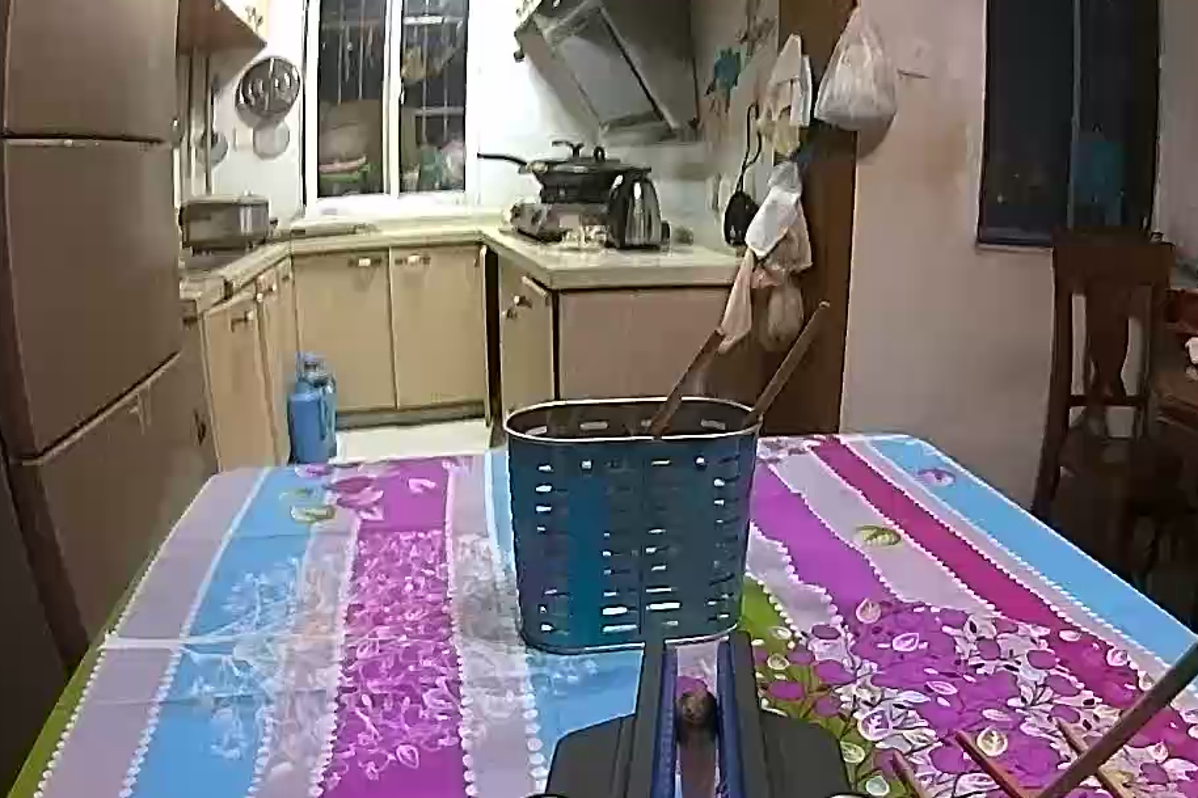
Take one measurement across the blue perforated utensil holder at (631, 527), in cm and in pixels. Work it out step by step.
Real size ≈ 14.6 cm
Edges: (512, 529), (748, 517)
Apparent size = sqrt((748 - 512)^2 + (529 - 517)^2) = 236 px
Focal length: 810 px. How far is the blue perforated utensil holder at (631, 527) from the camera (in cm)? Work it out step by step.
Distance = focal length * real size / apparent size = 810 * 14.6 / 236 = 50.1 cm
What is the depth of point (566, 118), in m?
3.356
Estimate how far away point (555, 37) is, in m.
2.714
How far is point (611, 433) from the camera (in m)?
0.530
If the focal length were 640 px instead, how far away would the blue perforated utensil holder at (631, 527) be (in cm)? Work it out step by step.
Distance = focal length * real size / apparent size = 640 * 14.6 / 236 = 39.6 cm
